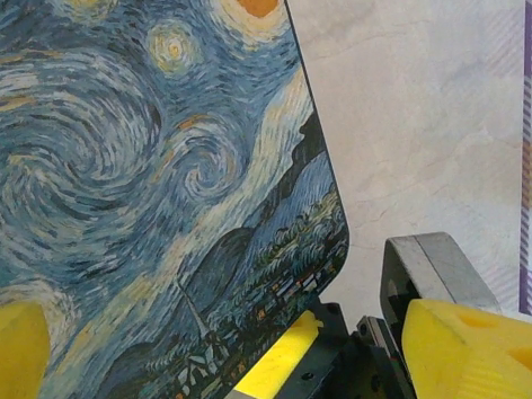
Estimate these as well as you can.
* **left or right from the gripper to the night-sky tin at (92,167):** Left
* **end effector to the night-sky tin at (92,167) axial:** 2.5cm
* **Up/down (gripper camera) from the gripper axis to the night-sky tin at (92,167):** Up
